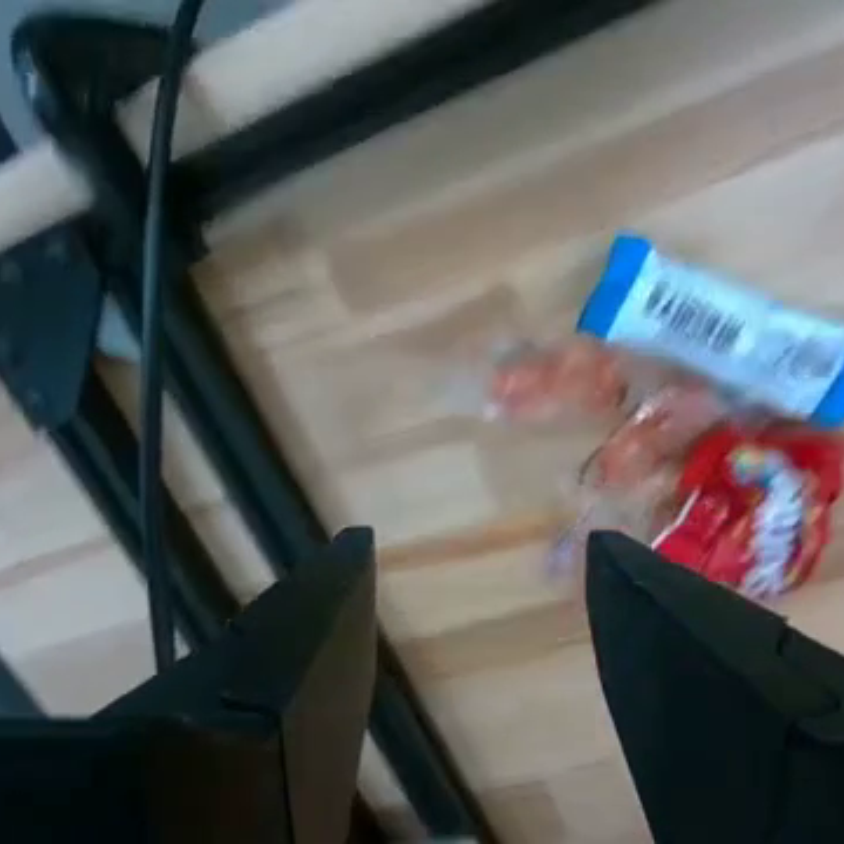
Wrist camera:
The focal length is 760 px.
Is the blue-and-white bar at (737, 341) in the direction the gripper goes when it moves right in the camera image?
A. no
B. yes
B.
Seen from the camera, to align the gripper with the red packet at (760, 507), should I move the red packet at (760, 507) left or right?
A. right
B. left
B.
